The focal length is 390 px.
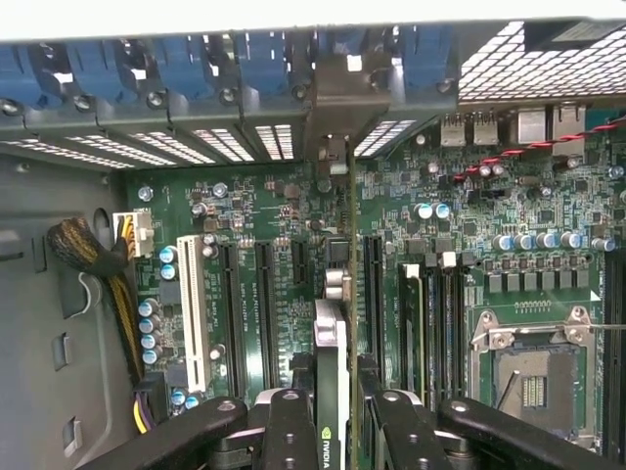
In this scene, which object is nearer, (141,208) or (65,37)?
(65,37)

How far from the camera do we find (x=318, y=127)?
0.127 m

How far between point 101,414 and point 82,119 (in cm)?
15.4

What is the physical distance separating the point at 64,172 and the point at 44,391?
0.093 metres

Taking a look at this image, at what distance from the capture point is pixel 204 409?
0.344 feet

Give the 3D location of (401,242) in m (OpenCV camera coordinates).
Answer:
(0.052, 0.002, 0.224)

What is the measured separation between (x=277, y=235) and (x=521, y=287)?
14.6cm

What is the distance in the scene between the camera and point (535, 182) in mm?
222

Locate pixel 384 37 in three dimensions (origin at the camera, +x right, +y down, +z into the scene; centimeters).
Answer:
(2.0, -5.5, 10.4)

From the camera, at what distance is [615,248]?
226 mm

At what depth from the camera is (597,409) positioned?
0.771ft

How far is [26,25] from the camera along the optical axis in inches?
2.61

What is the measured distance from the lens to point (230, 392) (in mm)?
224

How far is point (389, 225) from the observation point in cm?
22.3

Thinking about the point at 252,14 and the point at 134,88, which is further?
the point at 134,88

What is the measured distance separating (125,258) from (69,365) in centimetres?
5.3

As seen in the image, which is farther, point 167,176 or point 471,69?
point 167,176

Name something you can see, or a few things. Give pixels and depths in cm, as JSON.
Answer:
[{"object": "green board", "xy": [547, 196], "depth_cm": 21.3}, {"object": "card", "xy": [333, 377], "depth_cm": 14.2}, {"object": "motherboard", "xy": [265, 196], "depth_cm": 22.0}]
